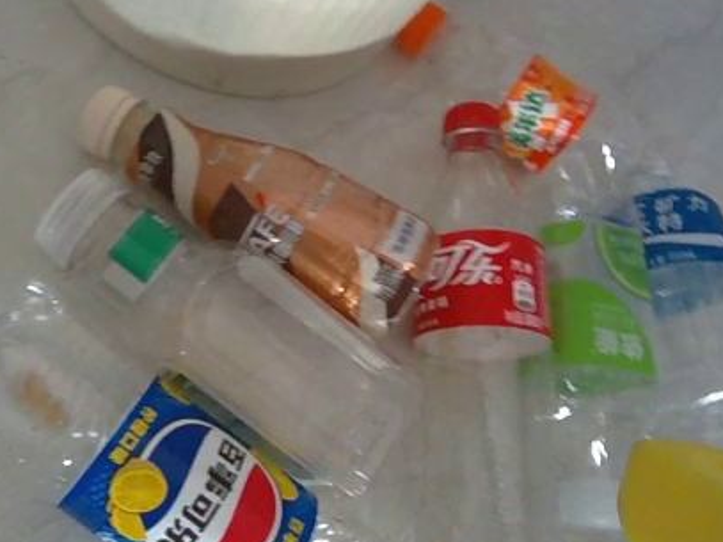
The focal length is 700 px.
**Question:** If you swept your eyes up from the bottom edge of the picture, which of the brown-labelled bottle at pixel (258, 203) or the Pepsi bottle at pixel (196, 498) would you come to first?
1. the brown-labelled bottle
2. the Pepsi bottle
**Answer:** 2

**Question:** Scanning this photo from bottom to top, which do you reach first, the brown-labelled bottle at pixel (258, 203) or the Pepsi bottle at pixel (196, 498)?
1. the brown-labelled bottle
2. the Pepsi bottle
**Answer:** 2

